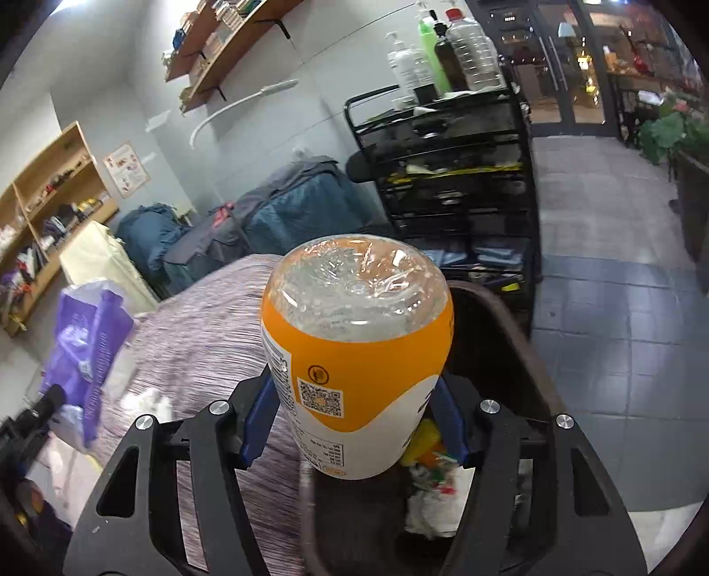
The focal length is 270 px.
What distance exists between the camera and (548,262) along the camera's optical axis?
1.081 m

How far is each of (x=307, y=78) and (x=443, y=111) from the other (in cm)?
89.1

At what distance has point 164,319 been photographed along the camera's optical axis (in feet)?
1.598

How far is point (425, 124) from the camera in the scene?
43.0 cm

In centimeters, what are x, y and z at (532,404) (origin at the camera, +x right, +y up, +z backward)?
(14.8, -9.9, -17.8)

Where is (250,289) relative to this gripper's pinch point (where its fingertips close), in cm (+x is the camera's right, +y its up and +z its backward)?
(-14.1, 3.3, -21.3)

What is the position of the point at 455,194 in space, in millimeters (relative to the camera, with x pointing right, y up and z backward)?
(204, 189, -512)

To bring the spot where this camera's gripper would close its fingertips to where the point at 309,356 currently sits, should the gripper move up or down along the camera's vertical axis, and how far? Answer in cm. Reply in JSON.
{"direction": "up", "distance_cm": 2.1}

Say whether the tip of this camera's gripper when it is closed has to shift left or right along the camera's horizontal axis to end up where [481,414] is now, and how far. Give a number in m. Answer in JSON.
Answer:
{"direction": "right", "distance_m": 0.035}

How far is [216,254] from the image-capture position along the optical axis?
86.4 cm

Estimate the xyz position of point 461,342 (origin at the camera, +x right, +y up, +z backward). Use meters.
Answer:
(0.130, -0.069, -0.312)

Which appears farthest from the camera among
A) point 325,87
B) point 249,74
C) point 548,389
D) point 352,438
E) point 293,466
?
point 249,74

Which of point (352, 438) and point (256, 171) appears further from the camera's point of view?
point (256, 171)

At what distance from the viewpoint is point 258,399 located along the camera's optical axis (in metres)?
0.079

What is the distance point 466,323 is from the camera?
0.949 feet

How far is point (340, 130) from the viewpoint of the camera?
106.8 centimetres

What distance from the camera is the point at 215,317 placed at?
325 millimetres

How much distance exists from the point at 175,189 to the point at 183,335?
9.659 feet

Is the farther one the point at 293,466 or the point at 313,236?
the point at 313,236

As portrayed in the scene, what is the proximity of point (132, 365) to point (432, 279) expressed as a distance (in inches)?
23.97

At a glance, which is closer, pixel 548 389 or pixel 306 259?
pixel 306 259

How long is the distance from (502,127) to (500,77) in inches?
3.72

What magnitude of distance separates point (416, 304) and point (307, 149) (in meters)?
1.399

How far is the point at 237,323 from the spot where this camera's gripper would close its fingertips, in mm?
216

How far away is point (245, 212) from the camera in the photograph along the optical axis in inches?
33.86

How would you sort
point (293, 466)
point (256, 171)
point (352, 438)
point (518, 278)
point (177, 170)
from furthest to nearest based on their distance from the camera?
point (177, 170) → point (256, 171) → point (518, 278) → point (293, 466) → point (352, 438)

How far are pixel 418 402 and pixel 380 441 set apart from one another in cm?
2.1
